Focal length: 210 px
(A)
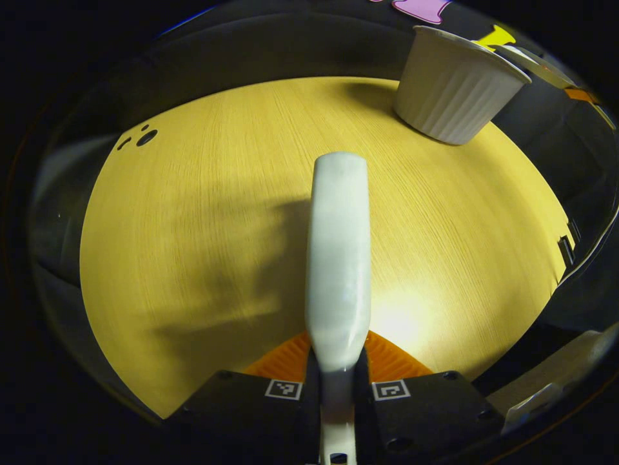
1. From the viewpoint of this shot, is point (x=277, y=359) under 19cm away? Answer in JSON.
{"answer": true}
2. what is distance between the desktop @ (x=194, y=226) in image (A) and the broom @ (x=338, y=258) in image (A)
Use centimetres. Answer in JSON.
{"answer_cm": 15.8}
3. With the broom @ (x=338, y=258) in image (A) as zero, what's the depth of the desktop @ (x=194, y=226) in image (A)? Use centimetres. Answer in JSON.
{"answer_cm": 8.5}
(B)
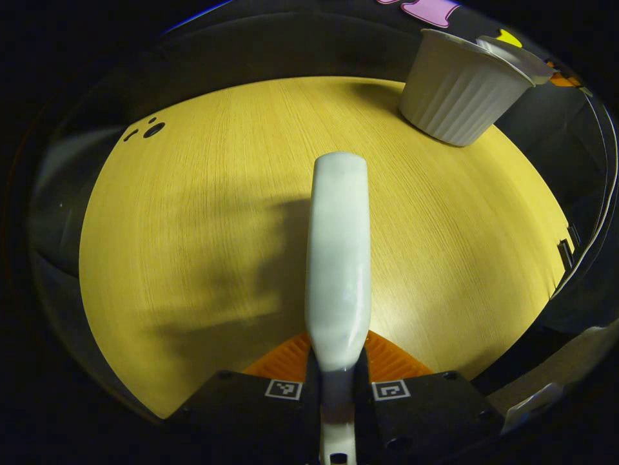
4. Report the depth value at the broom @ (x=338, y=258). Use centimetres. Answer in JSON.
{"answer_cm": 9.9}
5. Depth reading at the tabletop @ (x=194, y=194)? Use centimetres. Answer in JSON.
{"answer_cm": 19.3}
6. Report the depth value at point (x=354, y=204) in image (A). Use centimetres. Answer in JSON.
{"answer_cm": 10.9}
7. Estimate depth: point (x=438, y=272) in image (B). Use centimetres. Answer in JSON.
{"answer_cm": 16.5}
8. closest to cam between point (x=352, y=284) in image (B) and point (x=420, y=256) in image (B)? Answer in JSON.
{"answer": "point (x=352, y=284) in image (B)"}
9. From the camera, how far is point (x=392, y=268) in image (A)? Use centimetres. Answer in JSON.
{"answer_cm": 17.6}
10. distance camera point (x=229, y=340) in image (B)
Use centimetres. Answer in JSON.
{"answer_cm": 14.3}
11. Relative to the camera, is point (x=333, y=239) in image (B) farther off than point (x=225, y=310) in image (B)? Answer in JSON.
{"answer": false}
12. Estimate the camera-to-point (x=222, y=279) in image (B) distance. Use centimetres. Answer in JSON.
{"answer_cm": 16.4}
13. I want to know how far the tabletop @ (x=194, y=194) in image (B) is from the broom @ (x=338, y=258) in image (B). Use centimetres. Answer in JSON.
{"answer_cm": 17.8}
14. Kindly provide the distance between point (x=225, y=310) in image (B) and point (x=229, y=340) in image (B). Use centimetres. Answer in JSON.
{"answer_cm": 3.0}
